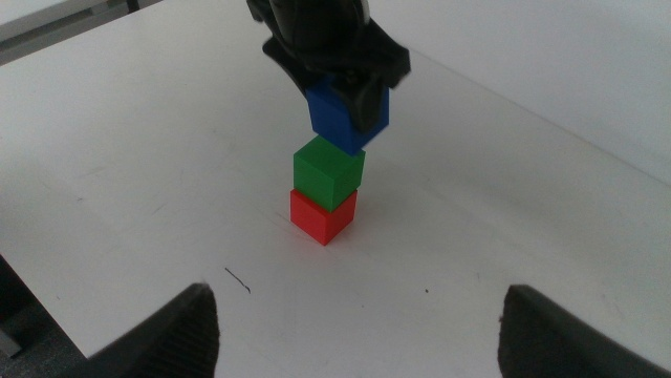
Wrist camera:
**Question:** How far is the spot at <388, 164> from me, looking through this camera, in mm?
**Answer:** 585 mm

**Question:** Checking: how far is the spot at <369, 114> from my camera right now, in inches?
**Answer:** 13.7 in

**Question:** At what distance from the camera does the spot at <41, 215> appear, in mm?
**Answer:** 496 mm

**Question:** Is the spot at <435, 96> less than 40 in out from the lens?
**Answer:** yes

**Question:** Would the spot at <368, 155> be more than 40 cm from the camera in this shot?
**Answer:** yes

